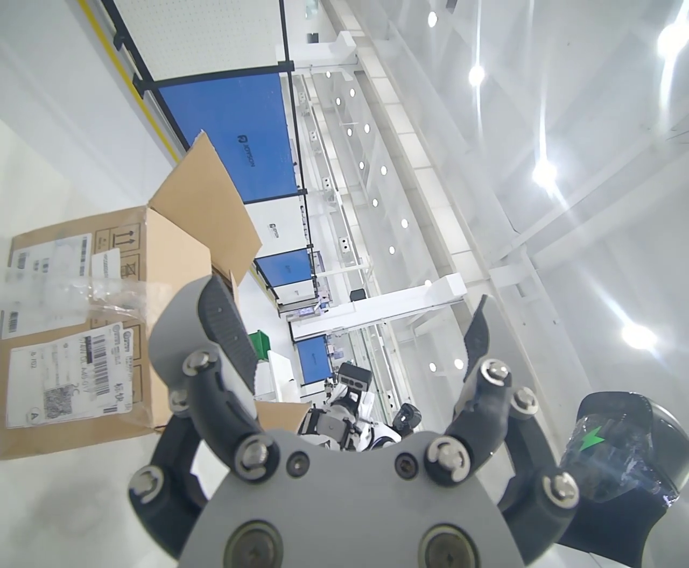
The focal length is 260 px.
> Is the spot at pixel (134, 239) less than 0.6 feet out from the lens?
no
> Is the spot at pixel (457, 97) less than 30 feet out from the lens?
yes
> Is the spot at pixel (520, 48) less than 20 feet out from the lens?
yes
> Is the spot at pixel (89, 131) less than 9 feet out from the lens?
yes
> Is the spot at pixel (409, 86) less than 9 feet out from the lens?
no
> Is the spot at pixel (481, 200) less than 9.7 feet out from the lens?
no
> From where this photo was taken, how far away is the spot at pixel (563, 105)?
10.7 feet
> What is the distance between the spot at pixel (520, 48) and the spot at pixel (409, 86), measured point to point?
8.3 feet
